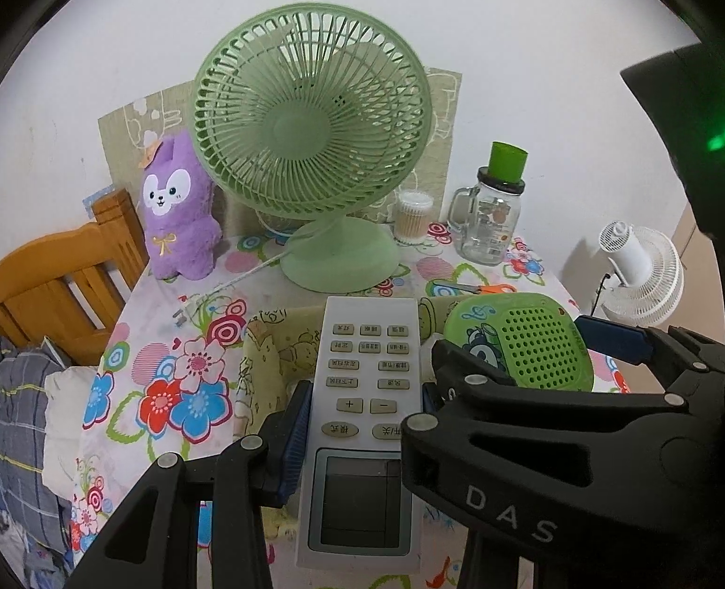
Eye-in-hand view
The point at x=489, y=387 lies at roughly 72 mm from the camera.
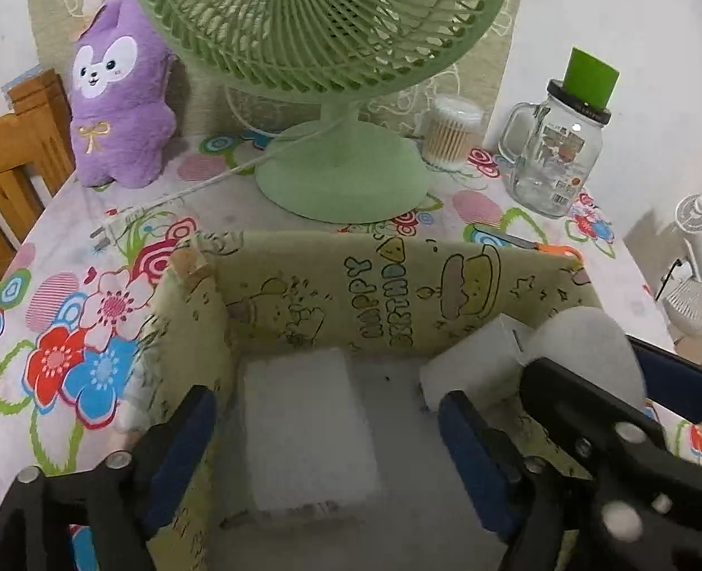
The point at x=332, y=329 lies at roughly 175 mm from the camera.
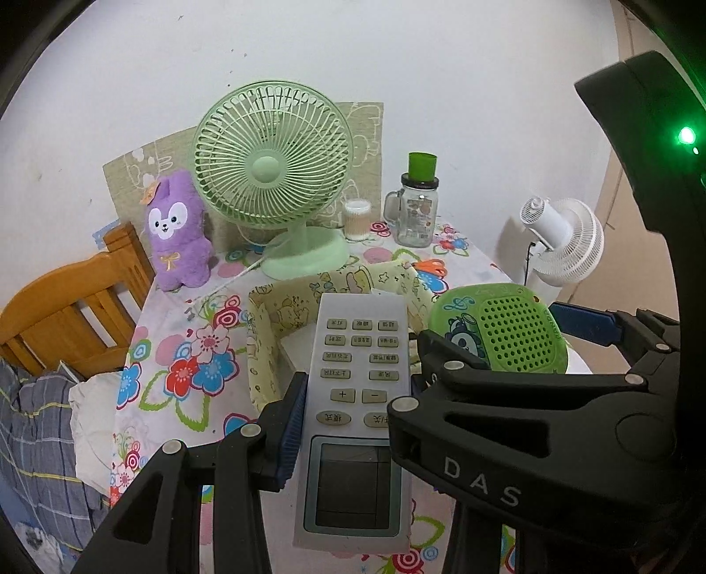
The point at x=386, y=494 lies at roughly 81 mm from the camera.
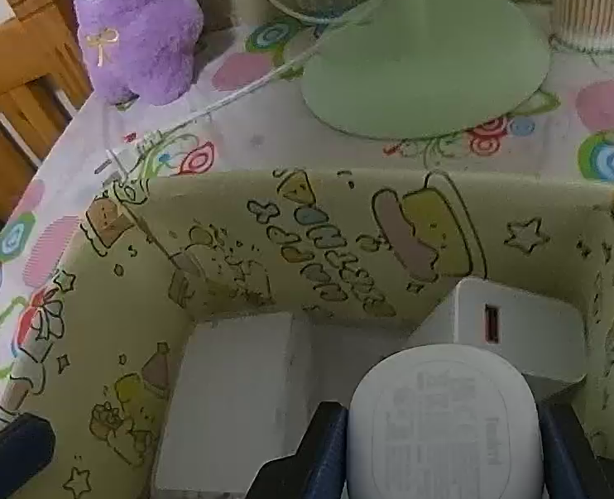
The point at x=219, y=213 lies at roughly 182 mm from the camera.
